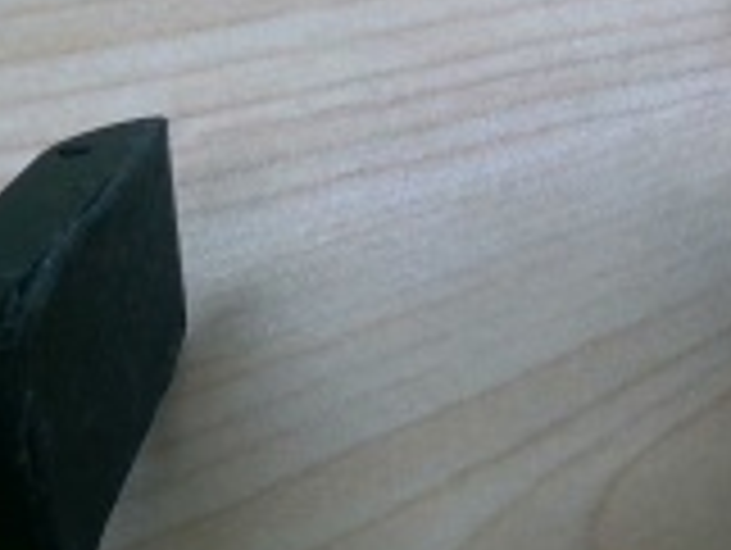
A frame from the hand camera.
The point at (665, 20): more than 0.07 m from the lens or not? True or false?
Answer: true
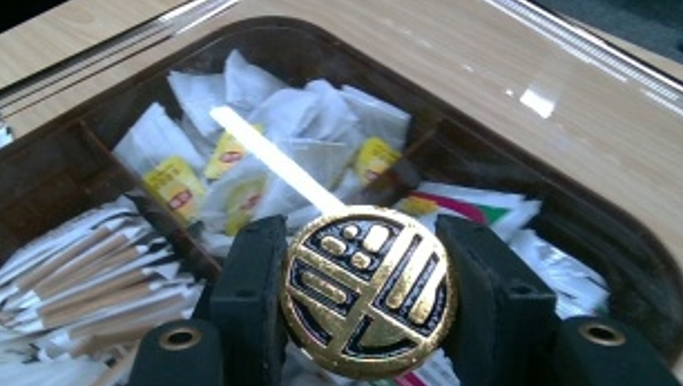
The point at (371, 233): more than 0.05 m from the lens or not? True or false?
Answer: true
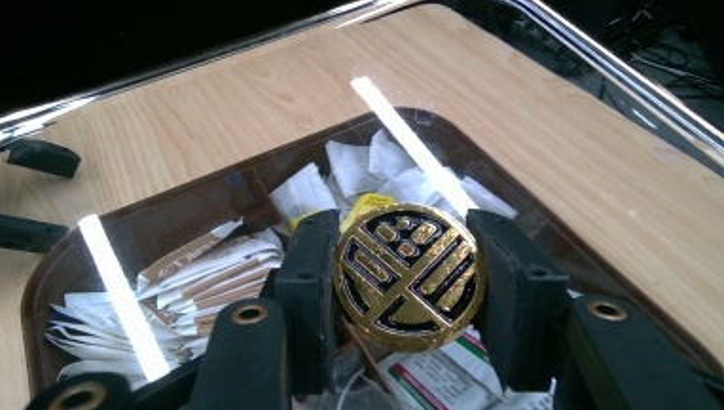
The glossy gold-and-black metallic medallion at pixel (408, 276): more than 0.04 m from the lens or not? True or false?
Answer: true
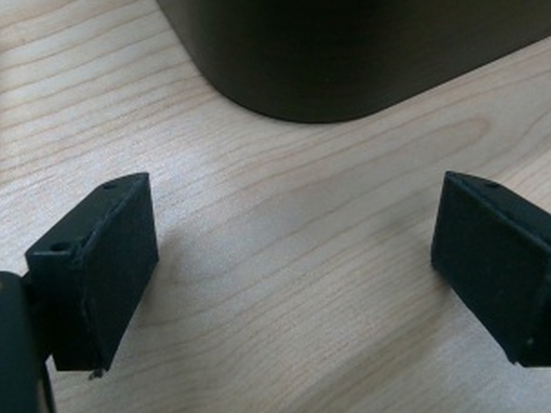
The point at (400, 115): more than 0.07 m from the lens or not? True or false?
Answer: true
